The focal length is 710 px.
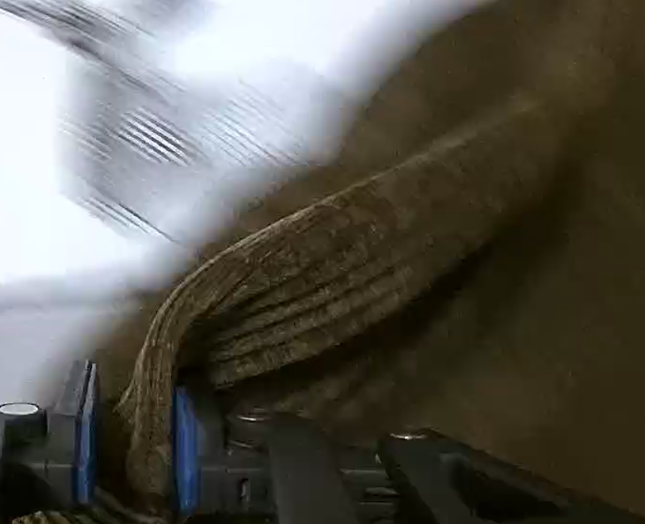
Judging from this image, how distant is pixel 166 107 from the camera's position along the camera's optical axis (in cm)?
29.6

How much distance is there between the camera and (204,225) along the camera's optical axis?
268 mm

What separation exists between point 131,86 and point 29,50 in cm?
7.3

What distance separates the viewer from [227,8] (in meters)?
0.314

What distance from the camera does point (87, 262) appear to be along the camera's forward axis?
0.884 feet

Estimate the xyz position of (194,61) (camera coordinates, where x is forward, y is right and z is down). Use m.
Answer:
(0.304, -0.056, -0.090)

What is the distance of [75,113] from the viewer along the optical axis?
0.997 ft

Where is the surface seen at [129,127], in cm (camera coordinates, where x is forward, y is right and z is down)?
(29.5, -8.3, -5.8)

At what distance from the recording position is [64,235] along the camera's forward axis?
277mm

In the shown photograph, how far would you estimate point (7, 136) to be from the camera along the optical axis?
306mm

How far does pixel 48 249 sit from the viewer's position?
0.276 metres

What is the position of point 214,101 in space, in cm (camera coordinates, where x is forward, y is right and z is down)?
(29.2, -4.5, -6.8)

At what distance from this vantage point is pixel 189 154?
0.930ft

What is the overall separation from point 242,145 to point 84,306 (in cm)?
9.0

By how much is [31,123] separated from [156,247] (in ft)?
0.331

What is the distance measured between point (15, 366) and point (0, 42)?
0.611 feet
